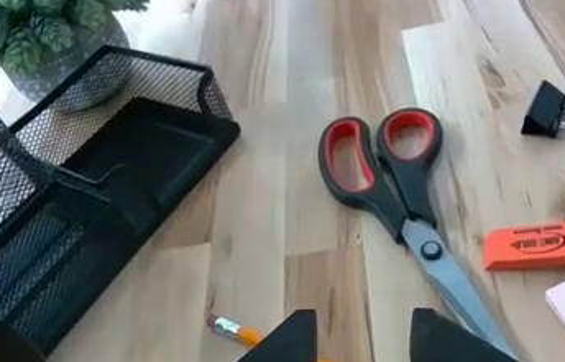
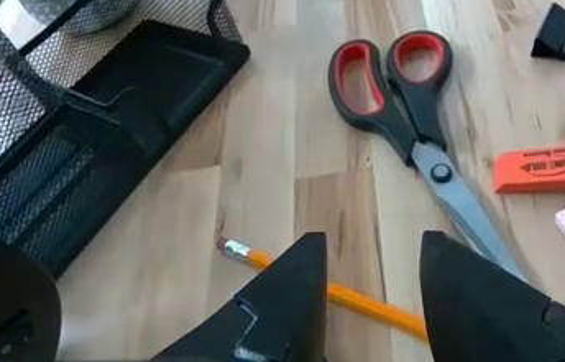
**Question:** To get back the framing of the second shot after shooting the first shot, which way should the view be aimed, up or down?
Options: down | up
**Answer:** down

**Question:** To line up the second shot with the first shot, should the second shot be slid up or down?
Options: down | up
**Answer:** down

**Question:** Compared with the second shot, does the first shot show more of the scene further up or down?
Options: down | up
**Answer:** up

